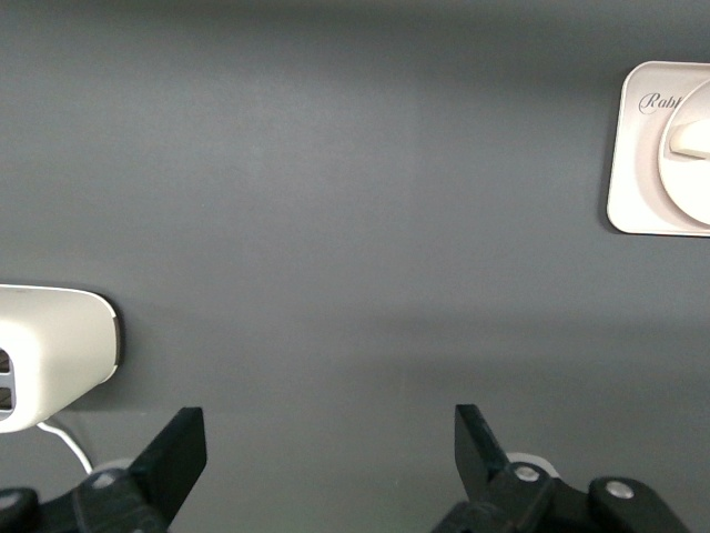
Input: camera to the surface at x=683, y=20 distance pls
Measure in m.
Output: 0.552 m
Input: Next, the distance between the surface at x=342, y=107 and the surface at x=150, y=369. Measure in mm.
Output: 457 mm
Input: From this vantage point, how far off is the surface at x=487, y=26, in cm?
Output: 55.1 cm
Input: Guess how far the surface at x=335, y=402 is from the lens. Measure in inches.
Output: 24.7 in
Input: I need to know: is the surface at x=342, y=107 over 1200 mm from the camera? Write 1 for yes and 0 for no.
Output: 0
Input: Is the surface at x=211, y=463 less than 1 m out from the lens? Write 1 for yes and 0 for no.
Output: 1
